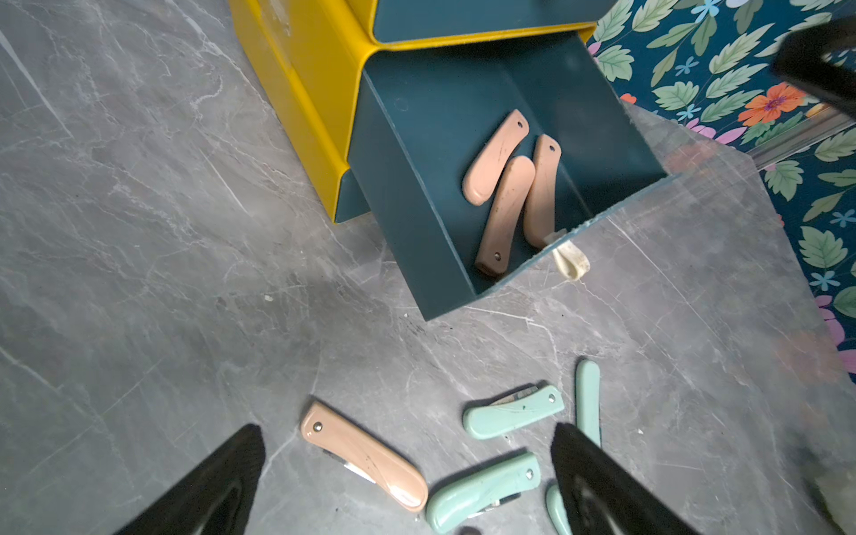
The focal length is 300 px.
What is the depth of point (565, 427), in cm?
8.9
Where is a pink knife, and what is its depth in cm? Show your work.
Pixel: (366, 455)
Edge pixels: (303, 412), (427, 499)
Size in the image = sqrt((427 - 303)^2 + (499 - 412)^2) = 151 px
Real size: about 10.3 cm
Distance from the camera = focal length * real size / size in the image = 300 * 10.3 / 151 = 20.5 cm
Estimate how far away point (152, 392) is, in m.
0.183
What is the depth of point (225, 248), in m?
0.225
